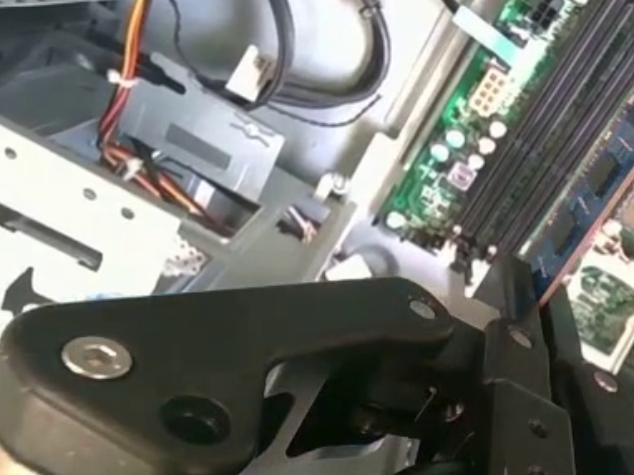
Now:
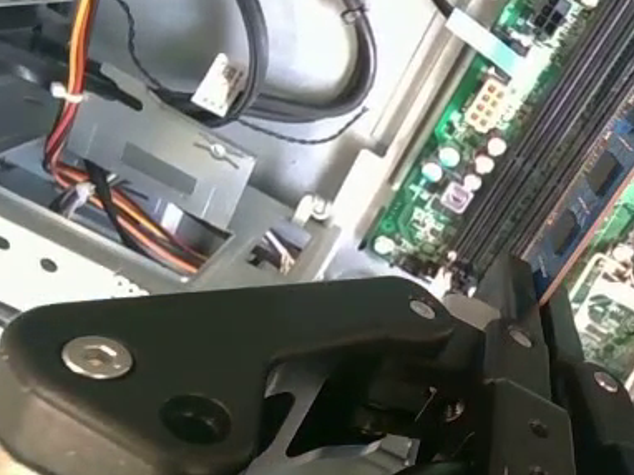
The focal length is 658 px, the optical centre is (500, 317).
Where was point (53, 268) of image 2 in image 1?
[131, 216]
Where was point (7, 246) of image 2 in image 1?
[94, 198]
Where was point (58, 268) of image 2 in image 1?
[135, 216]
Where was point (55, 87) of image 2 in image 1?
[111, 73]
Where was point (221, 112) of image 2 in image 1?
[252, 97]
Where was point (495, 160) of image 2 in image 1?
[496, 141]
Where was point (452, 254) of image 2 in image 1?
[457, 228]
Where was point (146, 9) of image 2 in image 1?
[188, 5]
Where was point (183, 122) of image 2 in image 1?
[221, 104]
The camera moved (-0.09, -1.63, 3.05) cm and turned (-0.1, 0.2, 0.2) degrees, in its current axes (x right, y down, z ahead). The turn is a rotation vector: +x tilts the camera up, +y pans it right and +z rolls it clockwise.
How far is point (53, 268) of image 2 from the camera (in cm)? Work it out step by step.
Same point in image 1: (131, 216)
Lens distortion: small
With the camera's turn undone = (131, 216) rotated by (0.1, -0.2, -0.2) degrees = (128, 216)
Disparity in x = 128 - 53 = 75 px
Pixels from centre = 128 - 500 = -372 px
Depth = (focal length * move right - pixels from centre * move ahead) / disparity = (658 * (-0.09) - (-372) * 3.05) / 75 = (-59.22 - (-1134.6)) / 75 = 1075.38 / 75 = 14.3 cm
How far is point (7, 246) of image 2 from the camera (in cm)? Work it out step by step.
Same point in image 1: (94, 198)
Lens distortion: too large to triangulate
Depth by eye ≈ 14.1 cm
